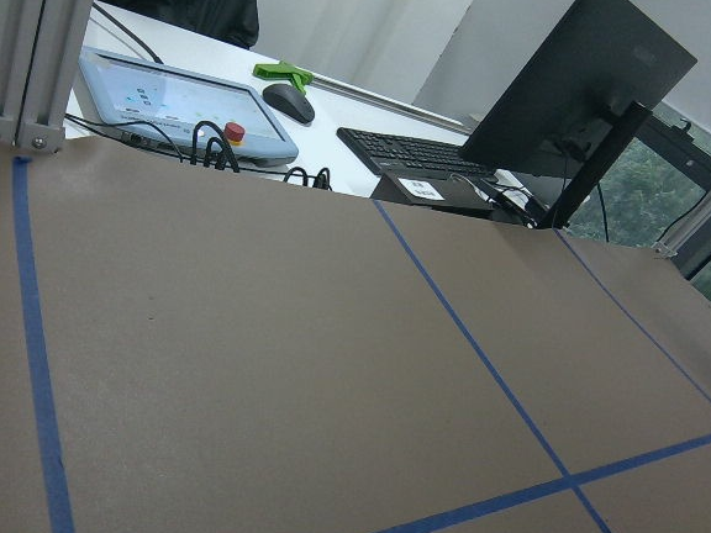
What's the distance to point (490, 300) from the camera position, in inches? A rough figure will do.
Around 27 inches.
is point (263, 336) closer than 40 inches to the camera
Yes.
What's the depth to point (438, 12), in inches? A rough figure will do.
Around 86 inches.
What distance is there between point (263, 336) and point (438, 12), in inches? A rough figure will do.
Around 81 inches.
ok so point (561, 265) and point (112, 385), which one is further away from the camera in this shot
Point (561, 265).
